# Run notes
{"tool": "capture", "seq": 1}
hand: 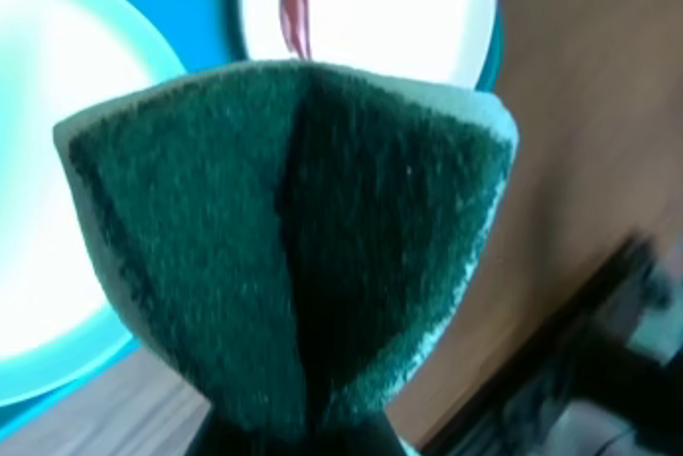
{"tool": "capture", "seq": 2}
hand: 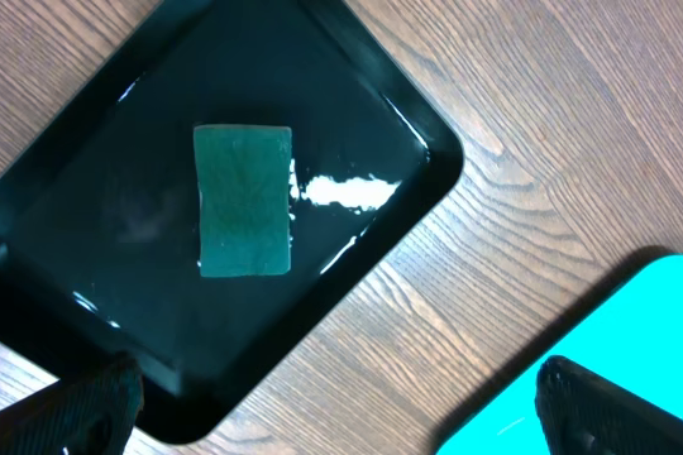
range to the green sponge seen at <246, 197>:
0.244 m
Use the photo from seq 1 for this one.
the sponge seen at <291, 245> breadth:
0.046 m
